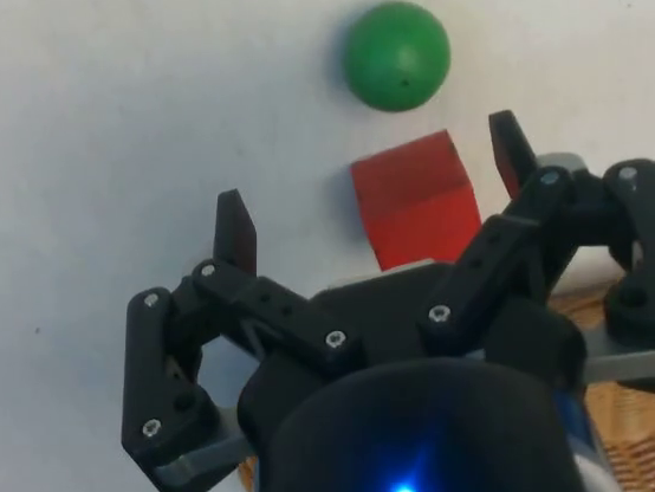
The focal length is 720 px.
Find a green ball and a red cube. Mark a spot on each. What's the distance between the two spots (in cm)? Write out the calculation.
Green ball: pixel (395, 56), depth: about 28.0 cm
Red cube: pixel (417, 208), depth: about 31.5 cm
Gap in the image plane: about 5.8 cm
Depth gap = 31.5 - 28.0 = 3.5 cm
Straight-line distance = sqrt(gap in the image plane^2 + depth gap^2) = sqrt(5.8^2 + 3.5^2) = 6.8 cm
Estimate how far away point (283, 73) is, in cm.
32.7
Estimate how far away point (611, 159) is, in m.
0.362
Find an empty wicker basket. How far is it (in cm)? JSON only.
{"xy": [621, 444], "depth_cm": 48.3}
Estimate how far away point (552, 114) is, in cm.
34.5
